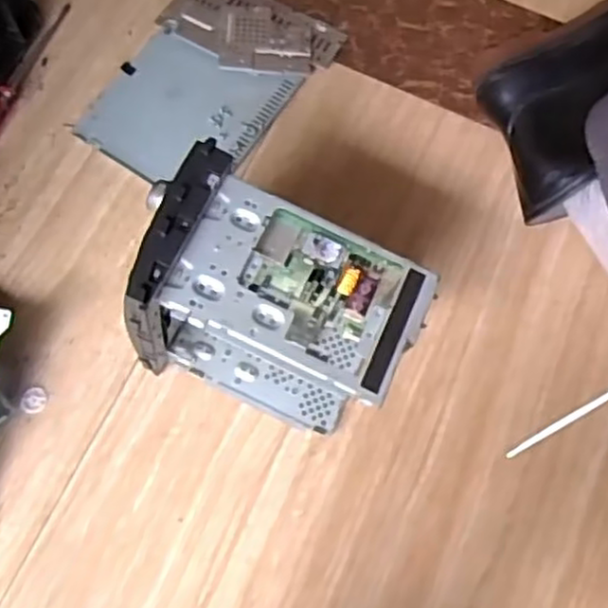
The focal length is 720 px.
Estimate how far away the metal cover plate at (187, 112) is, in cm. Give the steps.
Opposite edges: (73, 132), (305, 77)
Actual size ≈ 23.2 cm
Size in pixels = √((305 - 73)² + (132 - 77)²) = 238 px
Distance from the camera = focal length × actual size / size in pixels = 720 × 23.2 / 238 = 70.2 cm
